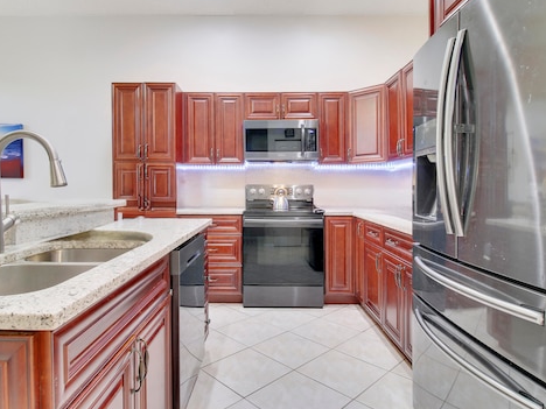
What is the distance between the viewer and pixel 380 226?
257cm

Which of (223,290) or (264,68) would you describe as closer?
(223,290)

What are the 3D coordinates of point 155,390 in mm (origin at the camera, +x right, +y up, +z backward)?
(-453, -718, -1238)

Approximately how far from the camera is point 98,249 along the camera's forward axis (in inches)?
60.0

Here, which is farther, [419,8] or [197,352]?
[419,8]

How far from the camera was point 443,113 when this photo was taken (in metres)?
1.15

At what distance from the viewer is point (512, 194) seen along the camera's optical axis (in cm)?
99

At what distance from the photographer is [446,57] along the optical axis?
3.86ft

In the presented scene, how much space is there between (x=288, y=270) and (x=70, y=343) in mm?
2523

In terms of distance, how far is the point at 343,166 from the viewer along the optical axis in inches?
147

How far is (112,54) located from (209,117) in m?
1.52

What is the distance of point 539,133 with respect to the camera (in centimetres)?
91

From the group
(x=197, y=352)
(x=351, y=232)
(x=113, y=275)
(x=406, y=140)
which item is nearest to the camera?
(x=113, y=275)

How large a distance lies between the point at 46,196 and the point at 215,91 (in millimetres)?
2386

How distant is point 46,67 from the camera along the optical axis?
3.71 m

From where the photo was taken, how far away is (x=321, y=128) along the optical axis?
3487 mm

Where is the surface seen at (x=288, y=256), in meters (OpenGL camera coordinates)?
(0.14, -0.50, -3.12)

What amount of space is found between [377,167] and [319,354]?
7.25 ft

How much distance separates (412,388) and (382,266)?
2.96ft

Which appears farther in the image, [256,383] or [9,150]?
[9,150]

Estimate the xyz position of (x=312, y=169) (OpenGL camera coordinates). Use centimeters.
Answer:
(44, 40, -378)

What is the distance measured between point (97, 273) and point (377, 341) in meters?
2.22

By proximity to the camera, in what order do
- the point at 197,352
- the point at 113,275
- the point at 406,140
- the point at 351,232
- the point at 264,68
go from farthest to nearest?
the point at 264,68
the point at 351,232
the point at 406,140
the point at 197,352
the point at 113,275
